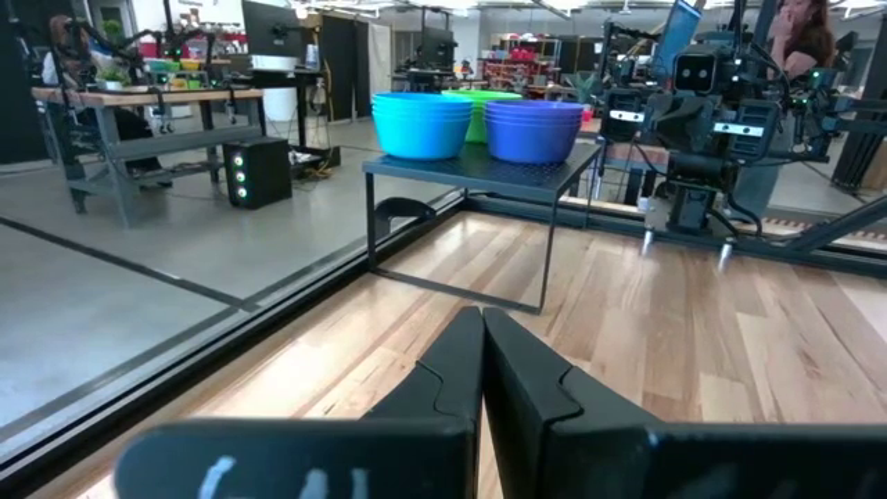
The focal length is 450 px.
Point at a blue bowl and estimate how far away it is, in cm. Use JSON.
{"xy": [423, 139], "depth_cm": 50.9}
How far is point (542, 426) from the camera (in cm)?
6.2
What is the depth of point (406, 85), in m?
4.269
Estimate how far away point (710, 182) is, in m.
0.649
